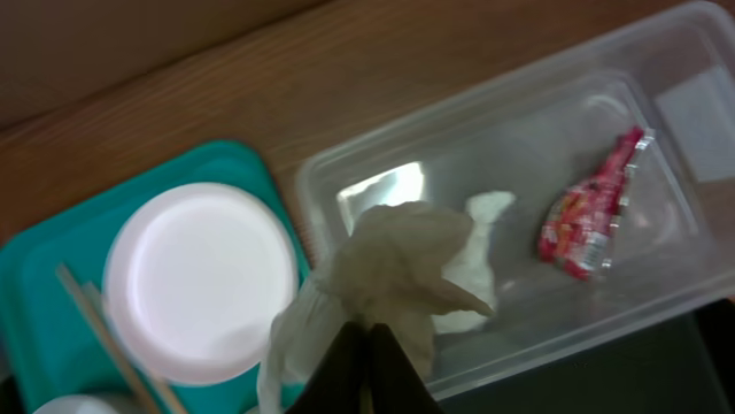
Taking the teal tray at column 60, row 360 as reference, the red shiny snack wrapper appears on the right side in the photo.
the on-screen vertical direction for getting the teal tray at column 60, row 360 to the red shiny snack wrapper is up
